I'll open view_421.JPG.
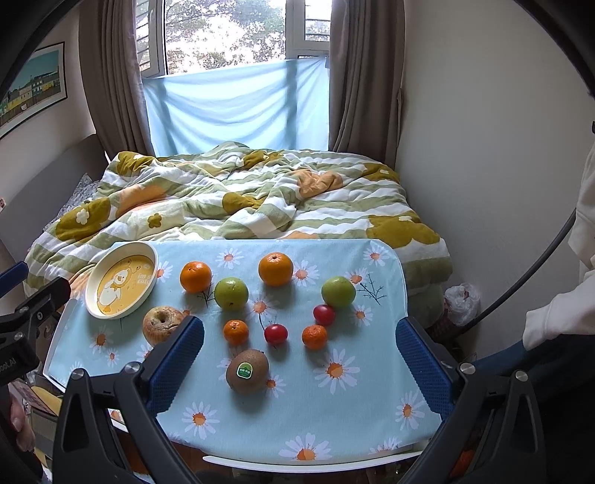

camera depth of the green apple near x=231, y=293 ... 32.6 centimeters.
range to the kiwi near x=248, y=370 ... 25.3 centimeters.
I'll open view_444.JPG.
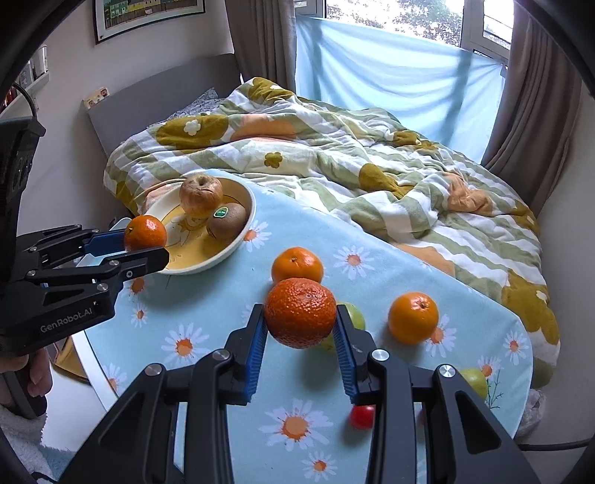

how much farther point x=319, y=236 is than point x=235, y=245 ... 4.8 centimeters.
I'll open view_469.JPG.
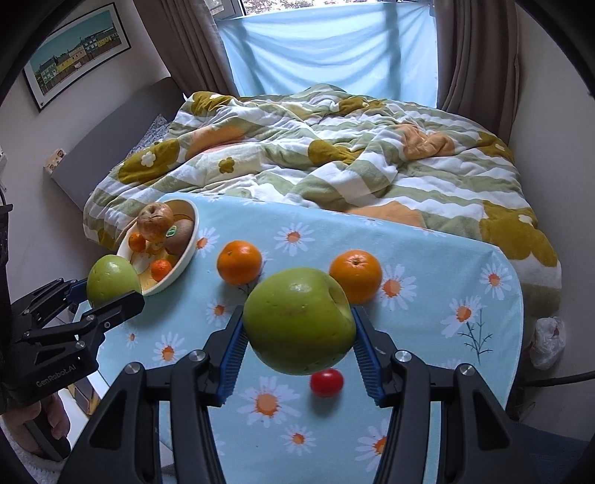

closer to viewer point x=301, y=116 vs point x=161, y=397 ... Point x=161, y=397.
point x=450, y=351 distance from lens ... 19.3 centimeters.
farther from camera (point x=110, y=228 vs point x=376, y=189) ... Point x=110, y=228.
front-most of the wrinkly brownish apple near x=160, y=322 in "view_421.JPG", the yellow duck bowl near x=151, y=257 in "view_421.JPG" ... The wrinkly brownish apple.
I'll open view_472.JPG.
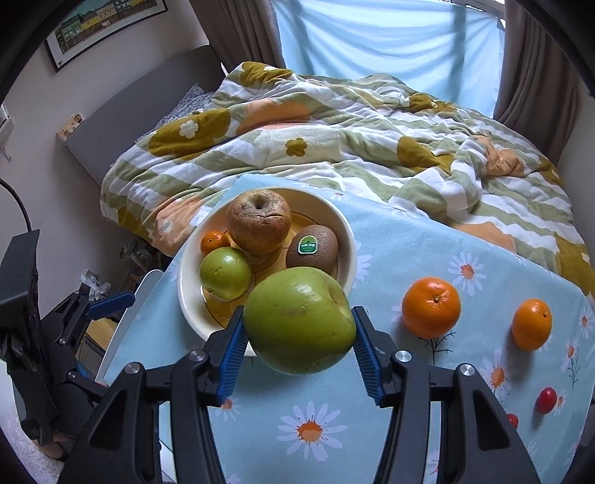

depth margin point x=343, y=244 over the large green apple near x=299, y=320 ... 14.2 centimeters.
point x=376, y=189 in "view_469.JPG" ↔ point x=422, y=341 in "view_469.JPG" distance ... 44.7 centimeters.
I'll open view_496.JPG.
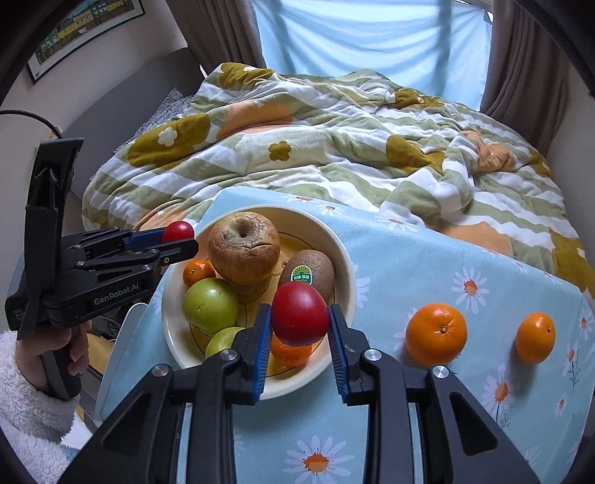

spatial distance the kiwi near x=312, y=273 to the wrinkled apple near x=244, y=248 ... 6.2 centimeters.
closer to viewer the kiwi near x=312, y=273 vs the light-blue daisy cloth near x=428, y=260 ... The kiwi.
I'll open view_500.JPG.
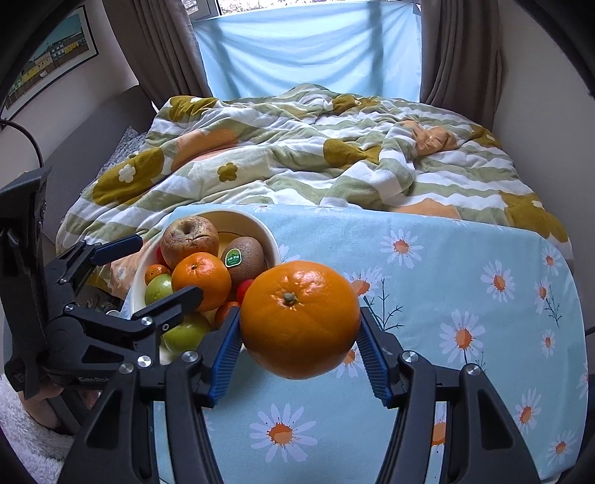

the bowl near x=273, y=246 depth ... 23.5 centimeters.
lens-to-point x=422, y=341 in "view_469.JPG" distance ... 20.8 centimeters.
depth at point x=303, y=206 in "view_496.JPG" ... 29.0 centimeters.
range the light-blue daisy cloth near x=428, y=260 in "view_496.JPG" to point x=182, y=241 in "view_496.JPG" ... 25.0 centimeters.
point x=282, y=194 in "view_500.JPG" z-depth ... 54.5 centimeters.
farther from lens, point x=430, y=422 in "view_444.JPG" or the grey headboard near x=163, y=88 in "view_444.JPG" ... The grey headboard near x=163, y=88 in "view_444.JPG".
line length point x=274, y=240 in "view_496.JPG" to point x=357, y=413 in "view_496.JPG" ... 17.8 centimeters.
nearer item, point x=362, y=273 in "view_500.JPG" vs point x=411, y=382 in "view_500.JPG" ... Point x=411, y=382 in "view_500.JPG".
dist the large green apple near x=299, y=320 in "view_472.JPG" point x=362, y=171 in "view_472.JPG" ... 55.1 centimeters.
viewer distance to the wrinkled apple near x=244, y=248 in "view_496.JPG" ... 19.1 centimeters.
